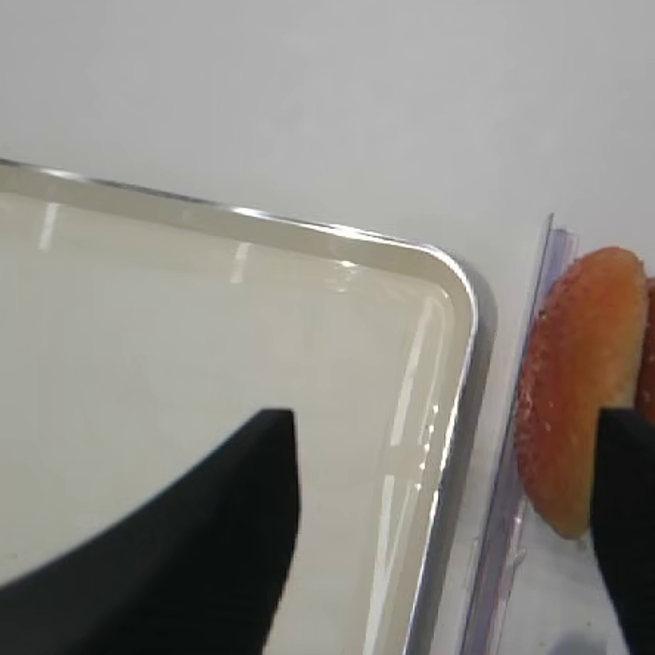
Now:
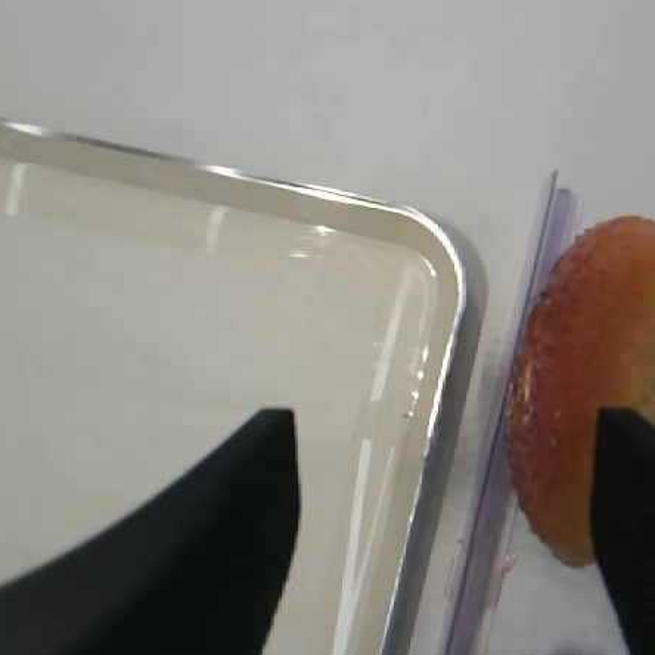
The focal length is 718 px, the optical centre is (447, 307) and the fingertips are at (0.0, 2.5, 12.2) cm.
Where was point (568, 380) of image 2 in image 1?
[559, 377]
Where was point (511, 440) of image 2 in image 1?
[516, 434]
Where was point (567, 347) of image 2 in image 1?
[558, 351]
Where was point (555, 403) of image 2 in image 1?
[549, 396]
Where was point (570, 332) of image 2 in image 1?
[560, 339]
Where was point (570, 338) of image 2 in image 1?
[560, 344]
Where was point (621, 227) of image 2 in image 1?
[603, 255]
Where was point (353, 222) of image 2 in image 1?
[375, 257]
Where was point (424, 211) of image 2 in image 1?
[441, 248]
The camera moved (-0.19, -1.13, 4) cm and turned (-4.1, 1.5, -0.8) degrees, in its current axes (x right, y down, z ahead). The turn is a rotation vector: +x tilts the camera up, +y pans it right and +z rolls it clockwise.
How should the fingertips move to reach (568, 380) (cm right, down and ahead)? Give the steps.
Same point in image 1: (559, 377)
Lens distortion: small
Corrected for the turn = (559, 377) rotated by (4.1, -1.5, 0.8) degrees = (539, 327)
Shift in y = 327 - 380 = -53 px
Pixels from centre = 327 - 307 = 20 px
Depth = (focal length · move down - pixels from centre · move ahead) / shift = (718 · (-1.13) - 20 · 4) / (-53) = (-811.34 - 80) / (-53) = -891.34 / (-53) = 16.8 cm
Right of the camera = (x - centre x) · depth / focal length = (568 - 447) · 16.8 / 718 = 2.8 cm
Down from the camera = (y - centre y) · depth / focal length = (380 - 307) · 16.8 / 718 = 1.7 cm
Offset = (right, down, depth) - fingertips = (2.8, 1.7, 16.8) - (0.0, 2.5, 12.2) = (2.8, -0.8, 4.6) cm
Between the fingers? no
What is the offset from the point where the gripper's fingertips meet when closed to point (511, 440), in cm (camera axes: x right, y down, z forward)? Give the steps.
Same point in image 1: (516, 434)
Lens distortion: small
Corrected for the turn = (516, 434) rotated by (4.1, -1.5, 0.8) degrees = (495, 382)
Shift in y = 382 - 440 = -58 px
Pixels from centre = 382 - 307 = 75 px
Depth = (focal length · move down - pixels from centre · move ahead) / shift = (718 · (-1.13) - 75 · 4) / (-58) = (-811.34 - 300) / (-58) = -1111.34 / (-58) = 19.2 cm
Right of the camera = (x - centre x) · depth / focal length = (511 - 447) · 19.2 / 718 = 1.7 cm
Down from the camera = (y - centre y) · depth / focal length = (440 - 307) · 19.2 / 718 = 3.6 cm
Offset = (right, down, depth) - fingertips = (1.7, 3.6, 19.2) - (0.0, 2.5, 12.2) = (1.7, 1.1, 7.0) cm
Between the fingers? no
